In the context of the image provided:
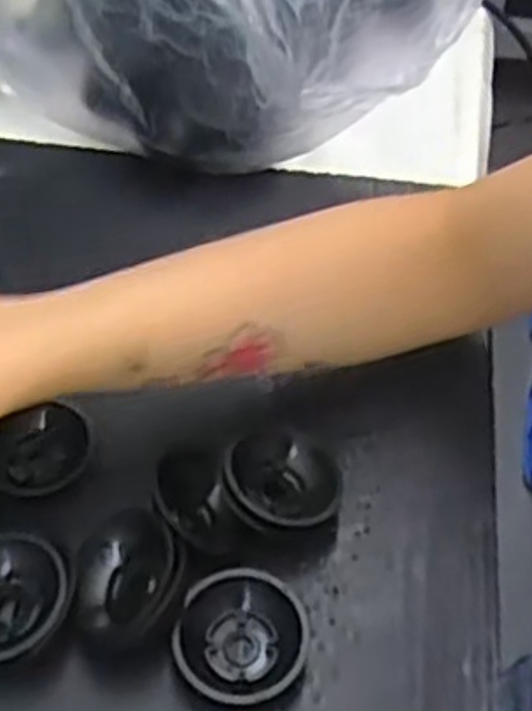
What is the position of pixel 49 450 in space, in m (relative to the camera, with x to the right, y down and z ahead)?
(-0.093, 0.040, 0.433)

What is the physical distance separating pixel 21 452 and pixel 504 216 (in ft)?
0.733

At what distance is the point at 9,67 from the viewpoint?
559 mm

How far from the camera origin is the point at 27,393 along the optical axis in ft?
1.151

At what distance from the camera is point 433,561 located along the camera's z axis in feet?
1.345

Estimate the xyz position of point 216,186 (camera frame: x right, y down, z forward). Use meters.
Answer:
(-0.028, -0.095, 0.552)

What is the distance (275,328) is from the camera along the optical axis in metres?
0.387

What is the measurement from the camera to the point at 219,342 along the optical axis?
0.382m

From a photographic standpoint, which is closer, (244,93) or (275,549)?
(275,549)

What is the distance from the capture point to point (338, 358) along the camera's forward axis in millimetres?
416

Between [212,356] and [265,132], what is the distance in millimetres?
169

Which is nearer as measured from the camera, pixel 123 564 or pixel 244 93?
pixel 123 564

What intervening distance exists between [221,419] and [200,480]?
4.0 cm

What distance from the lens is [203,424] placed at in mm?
447

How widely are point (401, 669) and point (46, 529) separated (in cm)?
15.4

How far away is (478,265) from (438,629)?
0.140 meters

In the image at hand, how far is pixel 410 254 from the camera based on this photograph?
0.394m

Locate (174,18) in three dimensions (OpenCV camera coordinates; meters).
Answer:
(-0.043, -0.156, 0.446)

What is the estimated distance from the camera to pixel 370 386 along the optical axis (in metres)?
0.461

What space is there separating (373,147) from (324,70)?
6.5 cm
